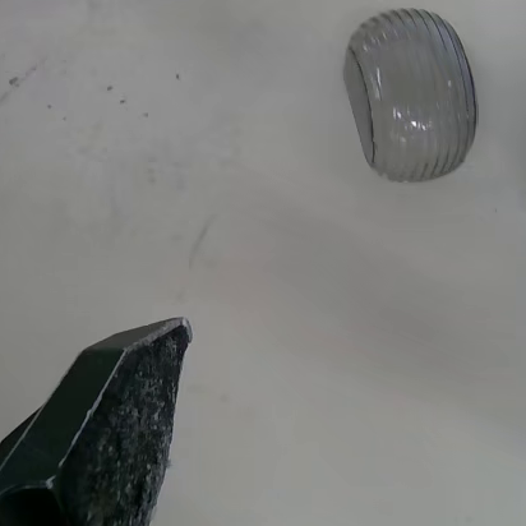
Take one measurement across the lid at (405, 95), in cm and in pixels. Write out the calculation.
True span ≈ 4.5 cm
Endpoints: (351, 110), (472, 78)
Span in the image = √((472 − 351)² + (110 − 78)²) = 125 px
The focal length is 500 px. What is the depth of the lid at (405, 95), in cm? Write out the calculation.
Depth = focal length × true span / span in the image = 500 × 4.5 / 125 = 18.0 cm
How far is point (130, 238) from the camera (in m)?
0.183
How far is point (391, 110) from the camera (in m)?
0.177
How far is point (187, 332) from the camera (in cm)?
10.2
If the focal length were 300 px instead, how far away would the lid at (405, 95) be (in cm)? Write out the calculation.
Depth = focal length × true span / span in the image = 300 × 4.5 / 125 = 10.8 cm
